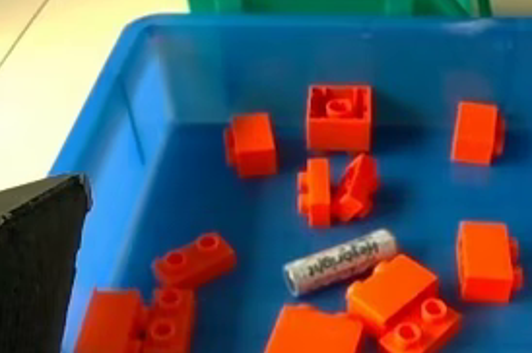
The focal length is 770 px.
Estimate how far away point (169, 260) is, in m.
0.30
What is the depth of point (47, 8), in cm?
51.7
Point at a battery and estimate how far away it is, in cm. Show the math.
Location: (354, 256)
Endpoints: (286, 282), (394, 243)
Span in the image = sqrt((394 - 286)**2 + (282 - 243)**2) = 115 px
True span ~ 4.5 cm
Distance = focal length * true span / span in the image = 770 * 4.5 / 115 = 30.1 cm
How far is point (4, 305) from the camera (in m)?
0.07
